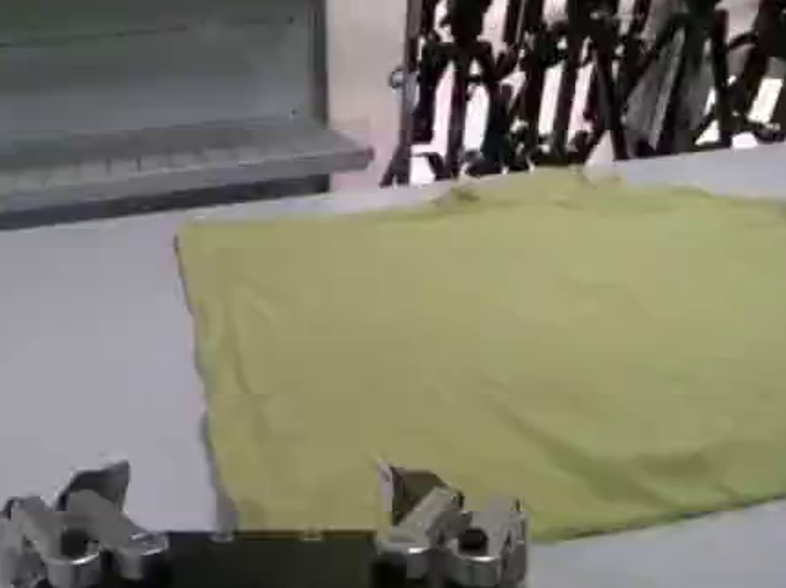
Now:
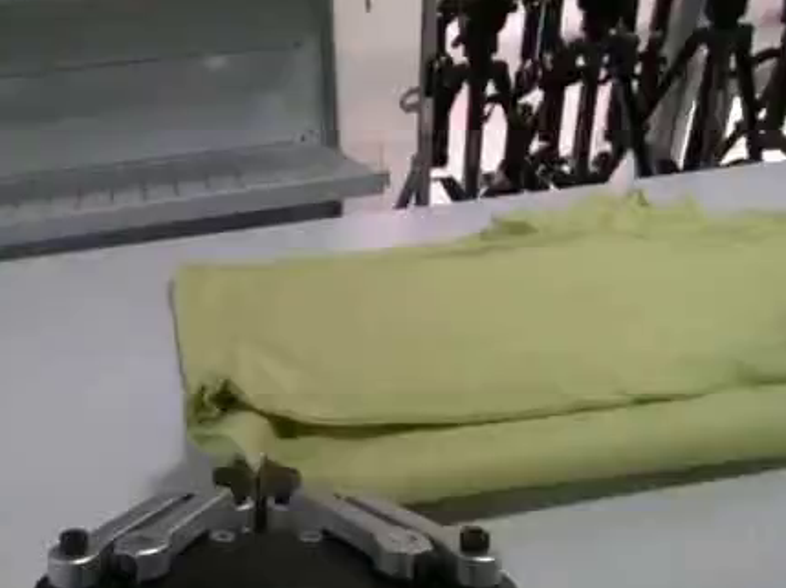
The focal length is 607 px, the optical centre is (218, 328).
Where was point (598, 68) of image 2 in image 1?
[579, 50]
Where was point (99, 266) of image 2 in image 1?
[104, 234]
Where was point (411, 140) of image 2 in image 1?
[395, 117]
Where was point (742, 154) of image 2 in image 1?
[714, 139]
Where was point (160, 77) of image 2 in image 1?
[157, 49]
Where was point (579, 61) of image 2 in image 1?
[561, 43]
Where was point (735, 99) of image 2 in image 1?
[709, 84]
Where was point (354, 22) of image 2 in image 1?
[345, 1]
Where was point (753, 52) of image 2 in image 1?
[728, 37]
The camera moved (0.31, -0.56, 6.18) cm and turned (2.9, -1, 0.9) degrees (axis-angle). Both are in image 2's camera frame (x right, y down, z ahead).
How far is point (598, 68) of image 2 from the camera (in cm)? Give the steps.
Match in image 1: (579, 50)
Lens distortion: small
With the camera's turn undone = (579, 50) rotated by (-2.9, 1, -0.9) degrees = (581, 78)
Shift in x = 581 − 598 = -17 px
Pixels from centre = 581 − 218 = 363 px
Depth = (focal length × move right − pixels from centre × move ahead) ÷ shift = (607 × 0.31 − 363 × 6.18) ÷ (-17) = (188.17 − 2243.34) ÷ (-17) = -2055.17 ÷ (-17) = 120.9 cm
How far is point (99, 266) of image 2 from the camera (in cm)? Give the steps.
Match in image 1: (104, 234)
Lens distortion: small
With the camera's turn undone = (104, 234) rotated by (-2.9, 1, -0.9) degrees = (114, 267)
Shift in x = 114 − 99 = 15 px
Pixels from centre = 114 − 218 = -104 px
Depth = (focal length × move right − pixels from centre × move ahead) ÷ shift = (607 × 0.31 − (-104) × 6.18) ÷ 15 = (188.17 − (-642.72)) ÷ 15 = 830.89 ÷ 15 = 55.4 cm
